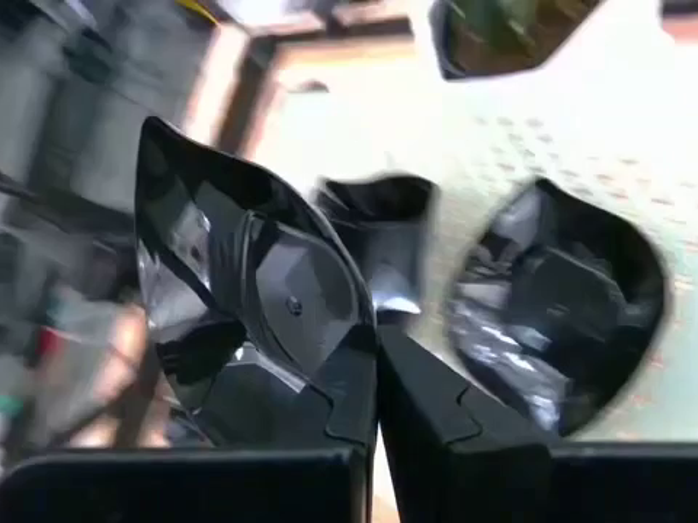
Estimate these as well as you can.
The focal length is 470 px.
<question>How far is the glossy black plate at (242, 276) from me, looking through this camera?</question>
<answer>Roughly 12.6 cm.</answer>
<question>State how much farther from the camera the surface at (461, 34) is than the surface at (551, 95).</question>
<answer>I'd say 7.0 cm.</answer>
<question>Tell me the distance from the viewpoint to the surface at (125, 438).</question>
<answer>Approximately 67.4 cm.</answer>
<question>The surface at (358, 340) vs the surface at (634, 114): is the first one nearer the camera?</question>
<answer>yes</answer>
